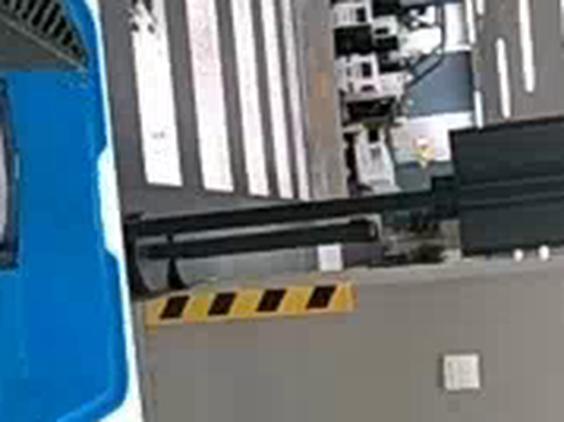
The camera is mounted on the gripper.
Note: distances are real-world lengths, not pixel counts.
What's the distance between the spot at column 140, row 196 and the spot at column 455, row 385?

1.410 m

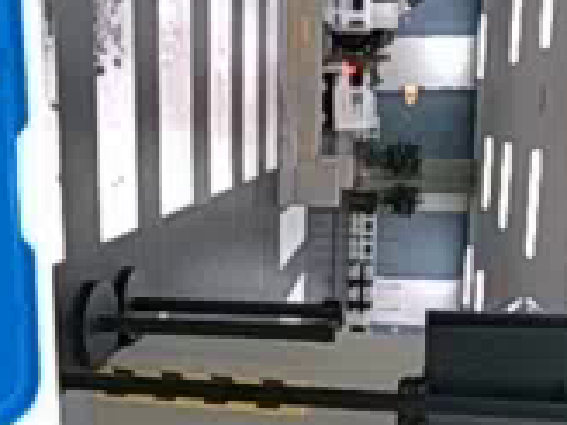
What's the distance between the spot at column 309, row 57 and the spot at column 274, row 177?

1.643 m

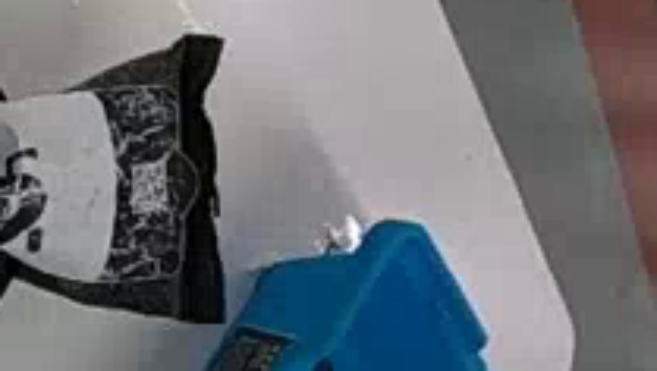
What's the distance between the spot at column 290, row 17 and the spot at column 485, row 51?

1.912 m

